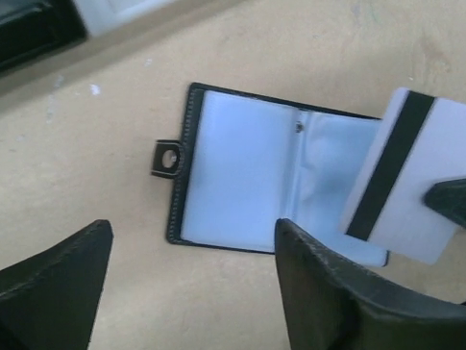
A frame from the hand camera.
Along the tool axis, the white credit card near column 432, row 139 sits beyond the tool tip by 45mm.
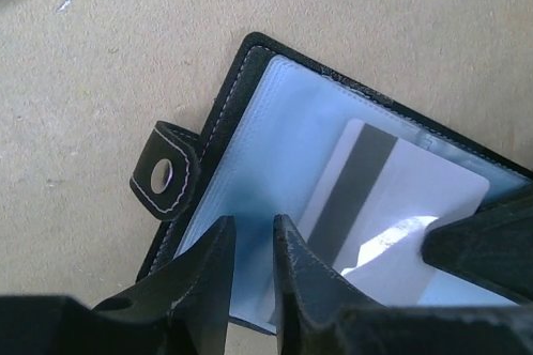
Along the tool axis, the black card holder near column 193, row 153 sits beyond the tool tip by 7mm.
